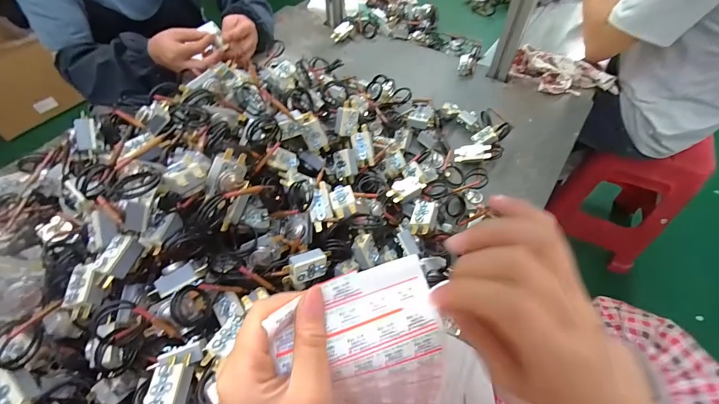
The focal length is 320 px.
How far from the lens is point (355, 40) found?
0.852m

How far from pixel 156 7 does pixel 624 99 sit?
4.041 ft

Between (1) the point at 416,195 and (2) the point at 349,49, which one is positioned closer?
(1) the point at 416,195

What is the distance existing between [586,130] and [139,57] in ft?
3.904

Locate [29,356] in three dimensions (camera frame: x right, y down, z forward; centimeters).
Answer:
(-31.0, 14.6, 30.3)

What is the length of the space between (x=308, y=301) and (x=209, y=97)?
292 millimetres

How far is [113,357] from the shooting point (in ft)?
0.996

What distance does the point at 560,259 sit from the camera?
0.155 meters

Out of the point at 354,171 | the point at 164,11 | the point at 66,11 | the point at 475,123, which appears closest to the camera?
the point at 354,171

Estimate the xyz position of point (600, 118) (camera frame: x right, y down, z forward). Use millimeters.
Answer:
(683, -236, 915)

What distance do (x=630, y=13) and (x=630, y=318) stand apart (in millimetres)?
759

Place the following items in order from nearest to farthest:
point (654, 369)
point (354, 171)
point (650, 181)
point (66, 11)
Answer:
point (654, 369), point (354, 171), point (66, 11), point (650, 181)

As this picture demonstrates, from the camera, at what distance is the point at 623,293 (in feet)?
3.649

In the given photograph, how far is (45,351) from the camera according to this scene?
31.4 cm

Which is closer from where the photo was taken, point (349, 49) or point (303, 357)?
point (303, 357)

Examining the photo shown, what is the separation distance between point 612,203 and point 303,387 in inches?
63.10

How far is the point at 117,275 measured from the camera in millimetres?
302

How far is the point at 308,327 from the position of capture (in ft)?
0.602

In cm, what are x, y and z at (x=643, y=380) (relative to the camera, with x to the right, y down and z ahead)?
(17.4, 11.0, 19.8)

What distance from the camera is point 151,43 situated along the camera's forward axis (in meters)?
0.649

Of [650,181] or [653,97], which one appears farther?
[650,181]

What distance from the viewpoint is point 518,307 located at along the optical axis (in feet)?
0.476

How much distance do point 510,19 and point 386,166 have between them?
40.9cm
